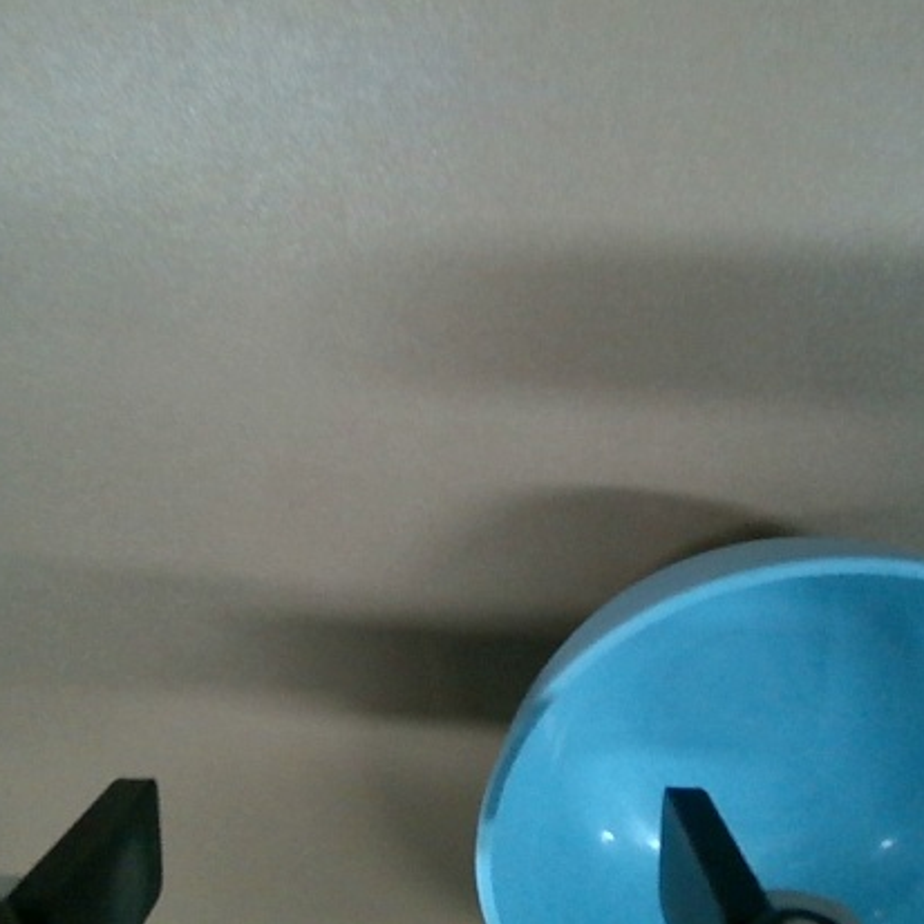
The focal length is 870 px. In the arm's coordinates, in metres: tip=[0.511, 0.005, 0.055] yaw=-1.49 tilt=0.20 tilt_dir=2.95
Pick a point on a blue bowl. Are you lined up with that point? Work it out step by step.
Blue bowl: pixel (922, 752)
Going straight down, the gripper lands at: (437, 683)
Gap right in the image ≈ 0.118 m
Gap up in the image ≈ -0.013 m
Image right, in the arm's axes = (cos(yaw), sin(yaw)) = (cos(-1.49), sin(-1.49)) = (0.081, -0.997)
Image up, in the arm's axes = (-sin(yaw), cos(yaw)) = (0.997, 0.081)
Move = gap right × image right + gap up × image up = 0.118 × (0.081, -0.997) + (-0.013) × (0.997, 0.081) = (-0.003, -0.119) m
Goal = tip + move = (0.511, 0.005) + (-0.003, -0.119) = (0.508, -0.114) m
Length of the move = √((-0.003)² + (-0.119)²) = 0.119 m
Lined up (within 0.02 m)? 0.119 ≥ 0.02, so no
